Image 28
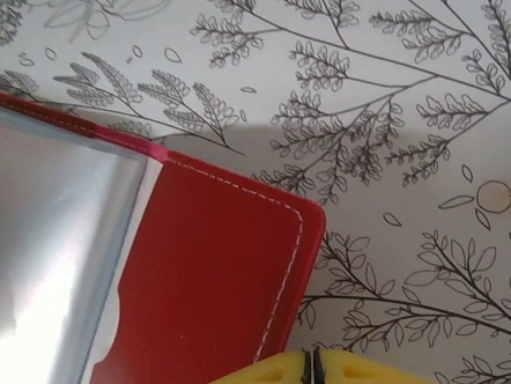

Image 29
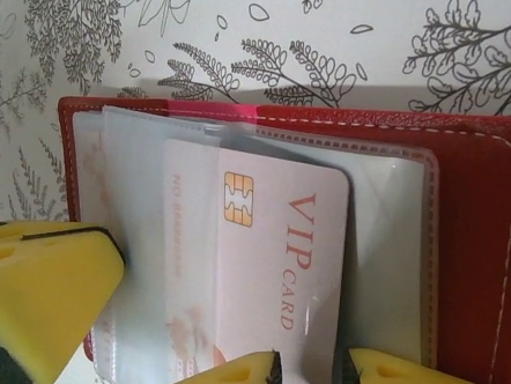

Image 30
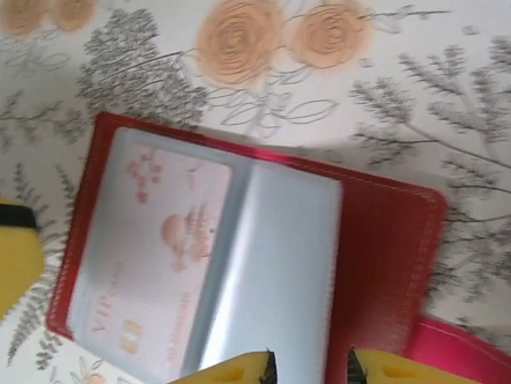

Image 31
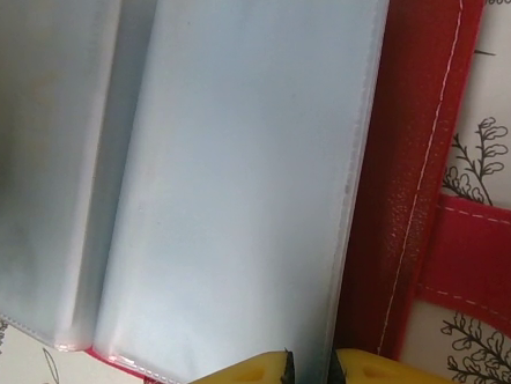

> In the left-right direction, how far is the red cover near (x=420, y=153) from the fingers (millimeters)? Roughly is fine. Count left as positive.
-21
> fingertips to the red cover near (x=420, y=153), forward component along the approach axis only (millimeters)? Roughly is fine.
16
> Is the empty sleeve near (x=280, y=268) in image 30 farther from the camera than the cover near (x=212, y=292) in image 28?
Yep
